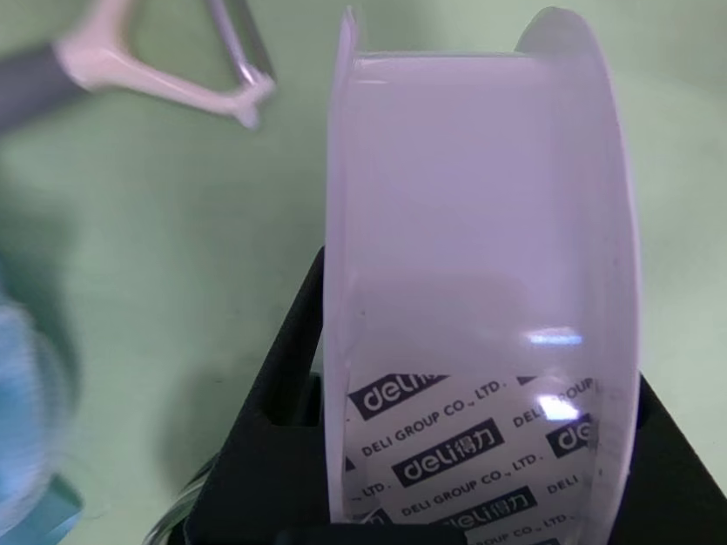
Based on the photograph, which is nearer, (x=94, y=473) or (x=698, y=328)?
(x=698, y=328)

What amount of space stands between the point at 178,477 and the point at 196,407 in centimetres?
2.8

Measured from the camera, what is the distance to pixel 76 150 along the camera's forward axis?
208mm

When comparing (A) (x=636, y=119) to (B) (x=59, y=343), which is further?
(B) (x=59, y=343)

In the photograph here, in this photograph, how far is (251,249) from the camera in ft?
0.68

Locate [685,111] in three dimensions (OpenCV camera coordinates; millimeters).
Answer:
(110, -55, 190)

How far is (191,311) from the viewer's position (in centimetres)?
21.0

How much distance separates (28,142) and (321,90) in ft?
0.35

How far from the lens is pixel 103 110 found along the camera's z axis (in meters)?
0.21

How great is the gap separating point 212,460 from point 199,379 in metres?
0.03

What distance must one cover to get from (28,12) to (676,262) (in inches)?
9.68

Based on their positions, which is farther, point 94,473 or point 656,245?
point 94,473

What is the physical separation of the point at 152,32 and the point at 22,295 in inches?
4.23

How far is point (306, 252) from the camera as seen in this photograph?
8.08 inches

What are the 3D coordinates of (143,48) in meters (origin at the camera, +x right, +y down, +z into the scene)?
(-0.078, -0.079, 0.204)

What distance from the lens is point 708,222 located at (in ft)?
0.63

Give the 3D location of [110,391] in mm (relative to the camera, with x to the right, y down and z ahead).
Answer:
(-95, 45, 214)

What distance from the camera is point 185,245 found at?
8.20 inches

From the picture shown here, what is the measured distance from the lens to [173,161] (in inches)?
8.12

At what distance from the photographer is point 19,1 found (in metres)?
0.21

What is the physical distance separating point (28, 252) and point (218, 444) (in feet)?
0.33
